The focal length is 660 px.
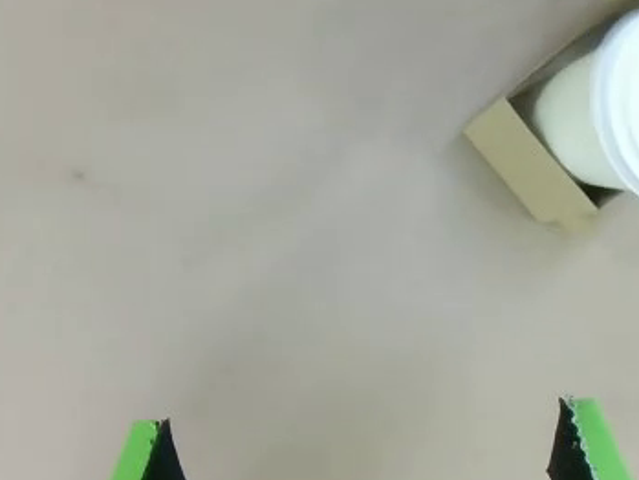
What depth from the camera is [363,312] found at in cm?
42.6

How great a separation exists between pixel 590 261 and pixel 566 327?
0.159ft

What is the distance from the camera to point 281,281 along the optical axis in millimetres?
424

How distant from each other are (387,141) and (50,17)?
251mm

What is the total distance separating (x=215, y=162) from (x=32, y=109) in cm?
13.6

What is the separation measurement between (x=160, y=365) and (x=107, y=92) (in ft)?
0.60

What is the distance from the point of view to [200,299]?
1.385 feet

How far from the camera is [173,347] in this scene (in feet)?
1.38

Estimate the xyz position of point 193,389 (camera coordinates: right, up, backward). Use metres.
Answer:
(-0.083, -0.097, -0.420)

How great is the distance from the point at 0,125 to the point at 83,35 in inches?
3.30

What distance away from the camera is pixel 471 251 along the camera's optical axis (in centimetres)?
42.9

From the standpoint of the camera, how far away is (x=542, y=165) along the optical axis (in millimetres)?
358

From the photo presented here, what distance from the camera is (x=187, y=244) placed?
422mm

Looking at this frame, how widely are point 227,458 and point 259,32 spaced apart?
0.28 meters

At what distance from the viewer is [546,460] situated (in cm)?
42.6

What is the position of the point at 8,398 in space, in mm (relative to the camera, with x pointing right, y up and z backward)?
(-215, -107, -414)

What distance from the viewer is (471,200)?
430 millimetres

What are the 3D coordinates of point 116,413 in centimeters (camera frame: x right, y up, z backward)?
(-13.6, -11.4, -41.7)
